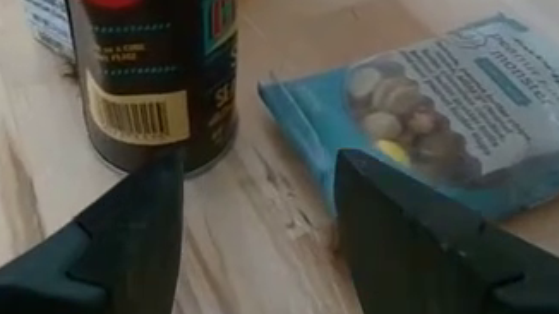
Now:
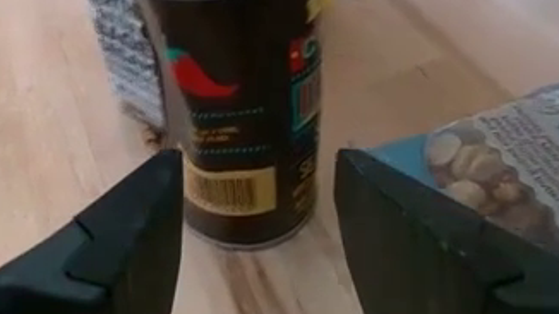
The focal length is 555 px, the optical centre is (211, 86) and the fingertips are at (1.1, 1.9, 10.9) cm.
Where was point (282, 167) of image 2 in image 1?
[194, 92]
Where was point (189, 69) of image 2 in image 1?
out of view
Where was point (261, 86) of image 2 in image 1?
out of view
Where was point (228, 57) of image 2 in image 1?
out of view
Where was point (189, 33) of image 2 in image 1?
out of view
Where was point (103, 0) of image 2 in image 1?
out of view
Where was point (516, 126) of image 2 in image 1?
[435, 59]
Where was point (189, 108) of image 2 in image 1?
[91, 22]
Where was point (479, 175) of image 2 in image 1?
[396, 107]
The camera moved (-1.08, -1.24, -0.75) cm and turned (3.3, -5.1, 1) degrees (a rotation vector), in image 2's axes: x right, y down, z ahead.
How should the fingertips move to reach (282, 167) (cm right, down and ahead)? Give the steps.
Match in image 1: (194, 92)
Lens distortion: small
Without the rotation = (194, 92) rotated by (-3.3, 5.1, -1) degrees = (244, 124)
Shift in y = 124 - 167 = -43 px
Pixels from centre = 124 - 86 = 38 px
Depth = (focal length * move down - pixels from centre * move ahead) / shift = (555 * (-1.24) - 38 * (-0.75)) / (-43) = (-688.2 - (-28.5)) / (-43) = -659.7 / (-43) = 15.3 cm
Right of the camera = (x - centre x) * depth / focal length = (282 - 211) * 15.3 / 555 = 2.0 cm
Down from the camera = (y - centre y) * depth / focal length = (167 - 86) * 15.3 / 555 = 2.2 cm
Offset = (right, down, depth) - fingertips = (2.0, 2.2, 15.3) - (1.1, 1.9, 10.9) = (0.9, 0.3, 4.4) cm
Would closing now pinch that exact spot? no
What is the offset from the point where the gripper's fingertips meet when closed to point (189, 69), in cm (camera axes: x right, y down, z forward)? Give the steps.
Match in image 1: out of view, so can't triangulate
Estimated depth: about 13.0 cm
Right of the camera = (x - centre x) * depth / focal length = (189 - 211) * 13.0 / 555 = -0.5 cm
Down from the camera = (y - centre y) * depth / focal length = (69 - 86) * 13.0 / 555 = -0.4 cm
Offset = (right, down, depth) - fingertips = (-0.5, -0.4, 13.0) - (1.1, 1.9, 10.9) = (-1.6, -2.3, 2.1) cm
Would closing now pinch that exact spot? no
